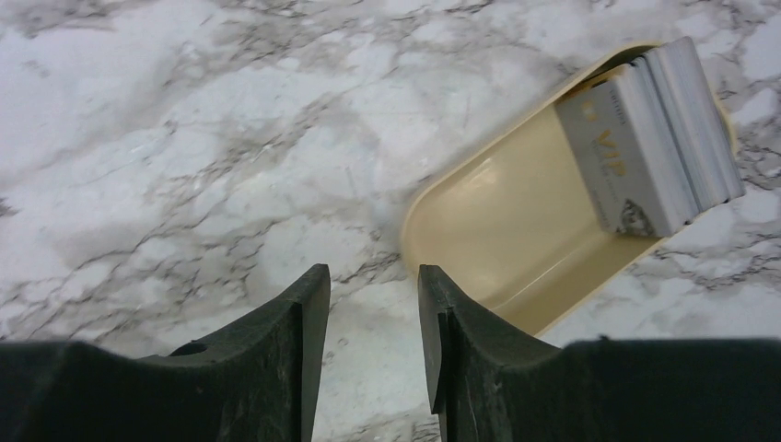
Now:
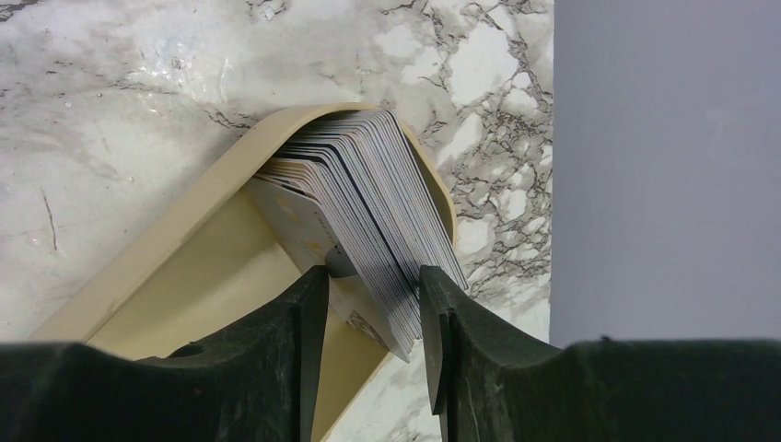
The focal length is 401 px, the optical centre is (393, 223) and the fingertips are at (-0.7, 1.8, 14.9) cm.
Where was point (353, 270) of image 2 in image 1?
[635, 141]
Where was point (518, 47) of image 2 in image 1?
out of view
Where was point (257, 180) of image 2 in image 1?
[570, 98]
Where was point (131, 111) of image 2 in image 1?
[517, 57]
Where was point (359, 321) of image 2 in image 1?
[630, 213]
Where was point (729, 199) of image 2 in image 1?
out of view
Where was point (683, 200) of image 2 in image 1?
out of view
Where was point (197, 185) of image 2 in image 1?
[536, 103]
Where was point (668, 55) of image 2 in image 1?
out of view
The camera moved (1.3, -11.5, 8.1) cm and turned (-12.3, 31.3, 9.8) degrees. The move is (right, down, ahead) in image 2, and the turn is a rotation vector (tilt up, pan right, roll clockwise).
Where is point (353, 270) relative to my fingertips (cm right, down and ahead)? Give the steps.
Match in image 1: (635, 141)
Lens distortion: small
With the camera's turn undone = (635, 141) rotated by (12.3, -31.3, -9.8) degrees = (377, 43)
Disparity in y = 43 − 270 = -227 px
Pixels from centre = 43 − 223 = -180 px
Depth = (focal length × move down − pixels from centre × move ahead) / disparity = (401 × (-11.5) − (-180) × 8.1) / (-227) = (-4611.5 − (-1458)) / (-227) = -3153.5 / (-227) = 13.9 cm
Right of the camera = (x − centre x) × depth / focal length = (353 − 393) × 13.9 / 401 = -1.4 cm
Down from the camera = (y − centre y) × depth / focal length = (270 − 223) × 13.9 / 401 = 1.6 cm
Offset = (right, down, depth) − fingertips = (-1.4, 1.6, 13.9) − (-0.7, 1.8, 14.9) = (-0.7, -0.2, -1.0) cm
Would closing now pinch that exact spot? yes
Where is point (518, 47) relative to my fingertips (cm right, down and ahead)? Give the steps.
Match in image 1: out of view, so can't triangulate
Depth by eye ≈ 24.3 cm
Right of the camera = (x − centre x) × depth / focal length = (518 − 393) × 24.3 / 401 = 7.6 cm
Down from the camera = (y − centre y) × depth / focal length = (47 − 223) × 24.3 / 401 = -10.7 cm
Offset = (right, down, depth) − fingertips = (7.6, -10.7, 24.3) − (-0.7, 1.8, 14.9) = (8.3, -12.5, 9.4) cm
Would closing now pinch that exact spot? no
